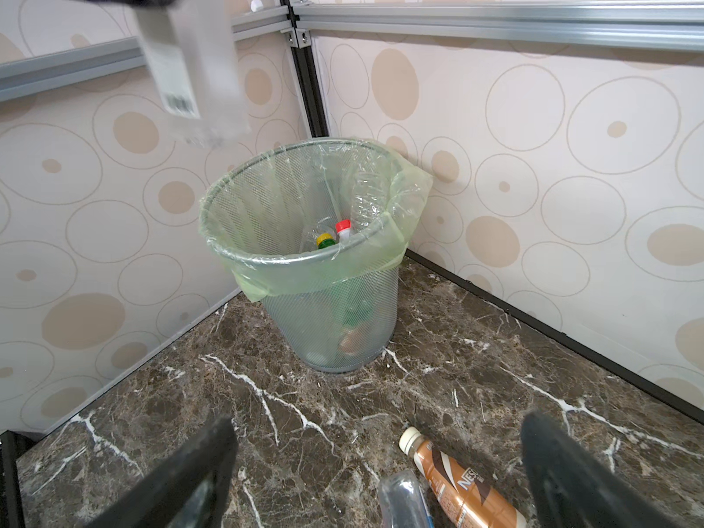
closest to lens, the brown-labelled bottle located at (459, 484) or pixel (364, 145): The brown-labelled bottle located at (459, 484).
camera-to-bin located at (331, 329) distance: 420 millimetres.
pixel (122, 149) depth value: 493 millimetres.
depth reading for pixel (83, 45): 422 millimetres.
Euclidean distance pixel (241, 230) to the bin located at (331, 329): 184 millimetres.
